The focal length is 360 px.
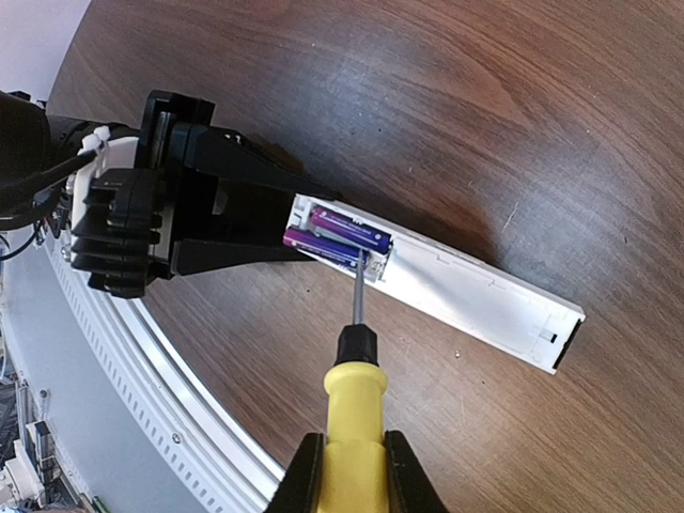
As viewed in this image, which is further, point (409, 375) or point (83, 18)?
point (83, 18)

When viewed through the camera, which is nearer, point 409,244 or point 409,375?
point 409,244

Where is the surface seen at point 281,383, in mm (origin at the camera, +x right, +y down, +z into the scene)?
(-43, 84, 225)

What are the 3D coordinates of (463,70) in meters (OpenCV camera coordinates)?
(0.062, -0.097, 0.169)

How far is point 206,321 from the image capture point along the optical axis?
9.91 inches

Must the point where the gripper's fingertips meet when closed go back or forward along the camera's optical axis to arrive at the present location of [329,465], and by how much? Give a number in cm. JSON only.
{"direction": "back", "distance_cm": 1.9}

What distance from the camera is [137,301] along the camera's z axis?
0.292 m

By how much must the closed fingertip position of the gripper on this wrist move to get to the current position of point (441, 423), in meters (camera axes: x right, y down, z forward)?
(0.051, 0.039, 0.090)

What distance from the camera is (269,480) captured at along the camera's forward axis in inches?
9.32

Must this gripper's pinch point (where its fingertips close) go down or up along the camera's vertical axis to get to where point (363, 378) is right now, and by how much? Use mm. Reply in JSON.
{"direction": "up", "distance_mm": 20}

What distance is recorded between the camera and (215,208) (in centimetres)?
24.2

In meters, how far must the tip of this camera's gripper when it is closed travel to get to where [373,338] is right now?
0.036

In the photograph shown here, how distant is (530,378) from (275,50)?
253mm

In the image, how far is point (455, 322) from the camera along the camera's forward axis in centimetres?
15.4

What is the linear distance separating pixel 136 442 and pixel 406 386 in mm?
320

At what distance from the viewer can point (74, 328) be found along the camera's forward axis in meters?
0.361

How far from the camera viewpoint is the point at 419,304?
0.161 meters

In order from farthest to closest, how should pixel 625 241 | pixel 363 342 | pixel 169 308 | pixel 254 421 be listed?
pixel 169 308 > pixel 254 421 > pixel 625 241 > pixel 363 342

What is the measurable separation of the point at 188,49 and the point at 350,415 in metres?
0.305

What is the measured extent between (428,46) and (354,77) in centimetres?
4.7

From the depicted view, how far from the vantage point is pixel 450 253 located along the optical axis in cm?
15.4

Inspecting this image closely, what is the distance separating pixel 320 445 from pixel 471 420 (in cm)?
12.7

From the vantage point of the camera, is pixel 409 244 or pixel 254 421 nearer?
pixel 409 244

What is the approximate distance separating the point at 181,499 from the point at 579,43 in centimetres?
49.0

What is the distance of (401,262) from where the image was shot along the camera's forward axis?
164 mm

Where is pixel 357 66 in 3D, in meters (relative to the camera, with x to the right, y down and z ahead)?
(0.006, -0.110, 0.193)

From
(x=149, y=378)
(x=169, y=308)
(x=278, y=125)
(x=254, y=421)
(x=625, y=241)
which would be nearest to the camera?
(x=625, y=241)
